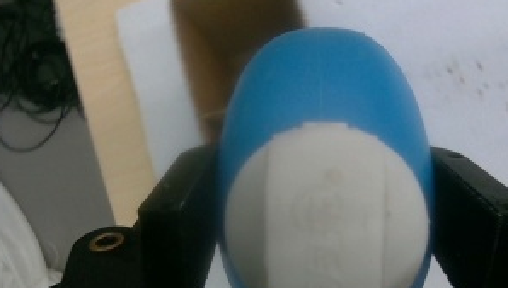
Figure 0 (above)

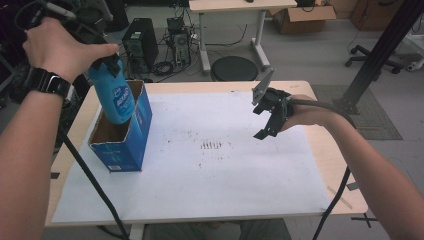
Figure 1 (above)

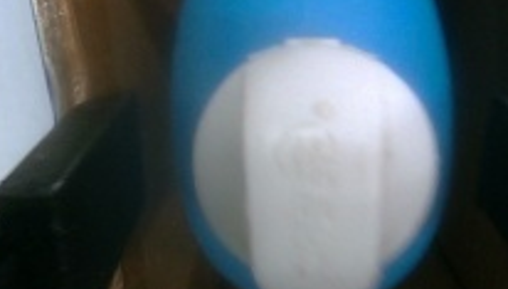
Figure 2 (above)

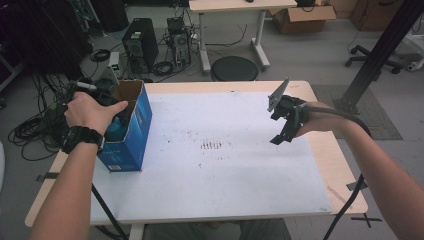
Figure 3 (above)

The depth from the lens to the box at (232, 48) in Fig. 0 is 16.8 inches.
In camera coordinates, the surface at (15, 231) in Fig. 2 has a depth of 2.7 inches.
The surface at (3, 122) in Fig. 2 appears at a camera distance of 11.5 inches.
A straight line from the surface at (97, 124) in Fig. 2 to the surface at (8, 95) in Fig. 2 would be 9.1 inches long.
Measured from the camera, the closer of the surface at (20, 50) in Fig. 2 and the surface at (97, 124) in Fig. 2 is the surface at (97, 124) in Fig. 2.
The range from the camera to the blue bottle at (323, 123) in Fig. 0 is 2.9 inches.
